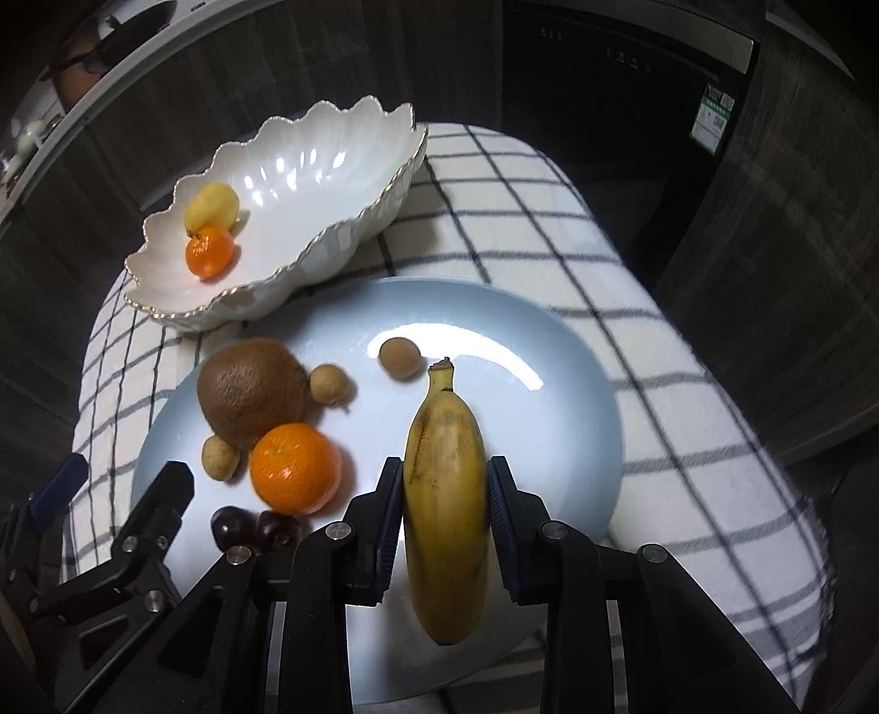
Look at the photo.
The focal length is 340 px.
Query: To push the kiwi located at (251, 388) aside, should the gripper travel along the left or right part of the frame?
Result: left
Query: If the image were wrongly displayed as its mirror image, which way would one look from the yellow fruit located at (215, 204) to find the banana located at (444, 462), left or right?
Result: left
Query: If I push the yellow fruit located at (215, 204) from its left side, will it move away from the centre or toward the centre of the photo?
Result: toward the centre
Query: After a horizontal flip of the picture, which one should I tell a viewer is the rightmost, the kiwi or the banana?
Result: the kiwi
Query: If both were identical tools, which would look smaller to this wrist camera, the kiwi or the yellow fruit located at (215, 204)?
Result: the yellow fruit
